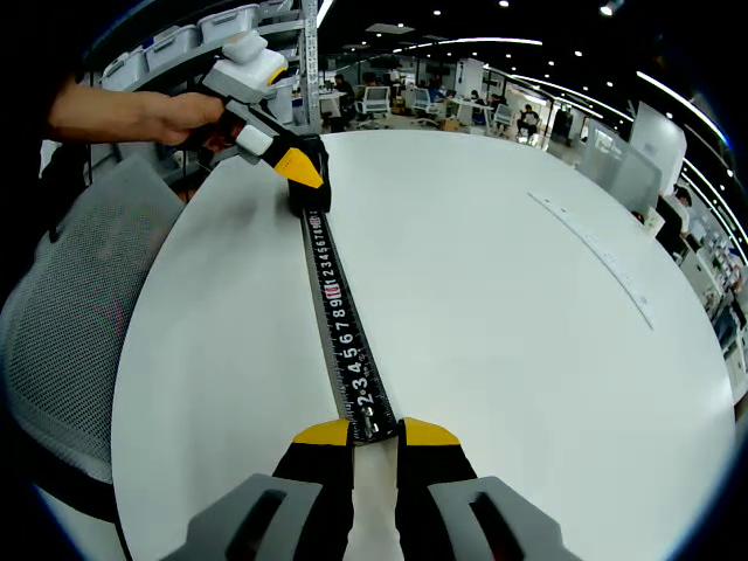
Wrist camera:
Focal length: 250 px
Q: Quick check: width of the tape measure? Tell me briefly.
A: To fit around the tape measure, the fingers should spread 2.6 cm.
Q: In this picture, how far from the camera is the tape measure? Tell me briefly.
A: The tape measure is at a depth of 11.8 cm.
